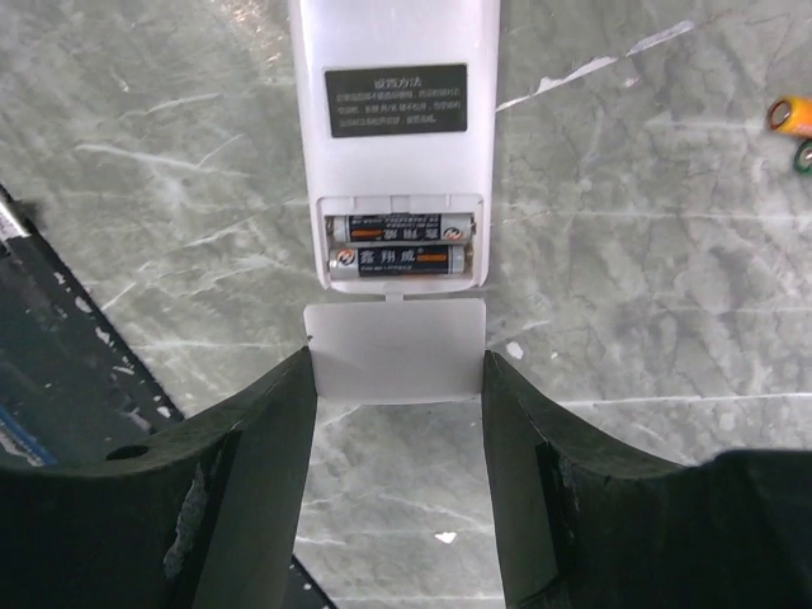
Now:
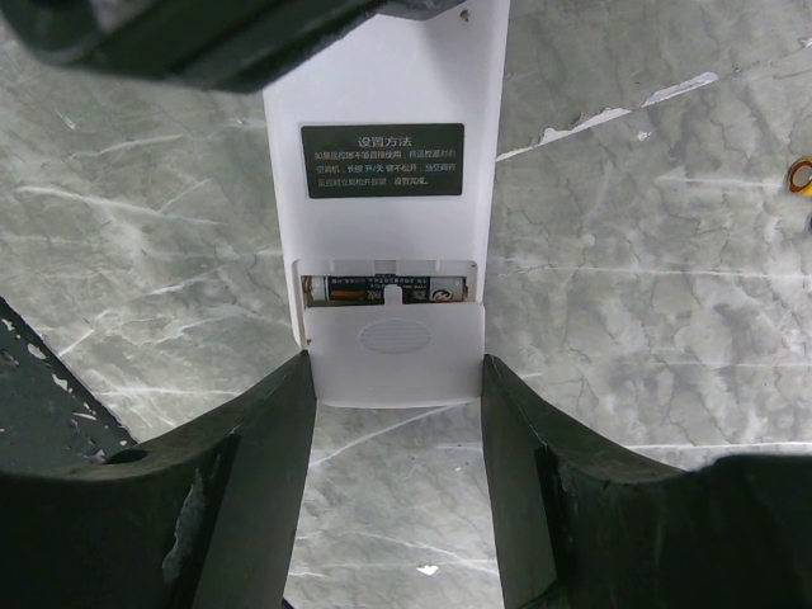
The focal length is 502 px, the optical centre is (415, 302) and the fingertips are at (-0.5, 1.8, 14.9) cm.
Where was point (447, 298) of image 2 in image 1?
[457, 236]
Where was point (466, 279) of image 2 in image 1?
[474, 216]
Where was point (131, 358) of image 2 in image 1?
[167, 310]
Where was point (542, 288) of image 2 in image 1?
[545, 233]
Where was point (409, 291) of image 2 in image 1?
[422, 230]
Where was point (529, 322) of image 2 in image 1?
[535, 268]
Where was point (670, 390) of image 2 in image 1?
[674, 337]
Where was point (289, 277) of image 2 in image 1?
[314, 216]
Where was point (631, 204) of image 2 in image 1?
[623, 149]
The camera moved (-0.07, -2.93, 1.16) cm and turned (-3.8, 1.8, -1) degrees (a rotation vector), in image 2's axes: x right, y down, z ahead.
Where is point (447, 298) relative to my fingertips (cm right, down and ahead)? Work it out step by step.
Same point in image 1: (457, 236)
Lens distortion: small
With the camera's turn undone = (457, 236) rotated by (3.8, -1.8, 1) degrees = (443, 203)
Shift in y = 203 - 298 = -95 px
Pixels from centre = 203 - 302 = -99 px
Depth = (focal length × move down - pixels from centre × move ahead) / shift = (502 × (-2.93) - (-99) × 1.16) / (-95) = (-1470.86 - (-114.84)) / (-95) = -1356.02 / (-95) = 14.3 cm
Right of the camera = (x - centre x) × depth / focal length = (447 - 415) × 14.3 / 502 = 0.9 cm
Down from the camera = (y - centre y) × depth / focal length = (298 - 302) × 14.3 / 502 = -0.1 cm
Offset = (right, down, depth) - fingertips = (0.9, -0.1, 14.3) - (-0.5, 1.8, 14.9) = (1.4, -1.9, -0.6) cm
Between the fingers? maybe
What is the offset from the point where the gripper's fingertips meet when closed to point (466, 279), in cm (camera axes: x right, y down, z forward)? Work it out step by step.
Same point in image 1: (474, 216)
Lens distortion: small
With the camera's turn undone = (474, 216) rotated by (3.8, -1.8, 1) degrees = (461, 183)
Shift in y = 183 - 279 = -96 px
Pixels from centre = 183 - 302 = -119 px
Depth = (focal length × move down - pixels from centre × move ahead) / shift = (502 × (-2.93) - (-119) × 1.16) / (-96) = (-1470.86 - (-138.04)) / (-96) = -1332.82 / (-96) = 13.9 cm
Right of the camera = (x - centre x) × depth / focal length = (466 - 415) × 13.9 / 502 = 1.4 cm
Down from the camera = (y - centre y) × depth / focal length = (279 - 302) × 13.9 / 502 = -0.6 cm
Offset = (right, down, depth) - fingertips = (1.4, -0.6, 13.9) - (-0.5, 1.8, 14.9) = (1.9, -2.4, -1.0) cm
Between the fingers? no
